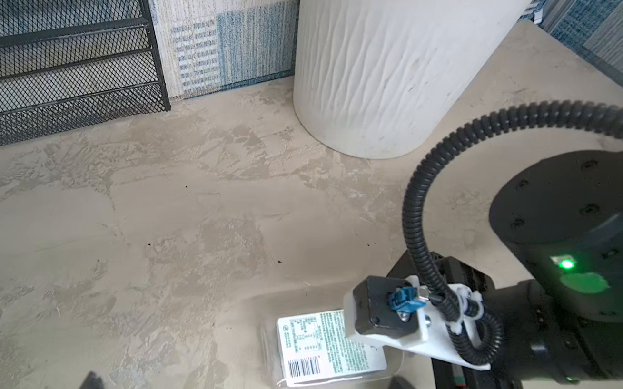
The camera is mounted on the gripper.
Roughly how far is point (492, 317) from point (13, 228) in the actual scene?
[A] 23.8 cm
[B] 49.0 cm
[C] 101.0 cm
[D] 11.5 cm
[B]
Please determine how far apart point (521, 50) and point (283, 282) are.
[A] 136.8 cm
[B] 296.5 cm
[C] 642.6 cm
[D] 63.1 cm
[D]
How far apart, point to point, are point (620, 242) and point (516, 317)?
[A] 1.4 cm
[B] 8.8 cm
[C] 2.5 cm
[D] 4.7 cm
[B]
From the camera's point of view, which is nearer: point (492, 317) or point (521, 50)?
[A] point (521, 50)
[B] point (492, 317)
[B]
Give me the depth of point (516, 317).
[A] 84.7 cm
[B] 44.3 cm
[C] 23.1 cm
[C]
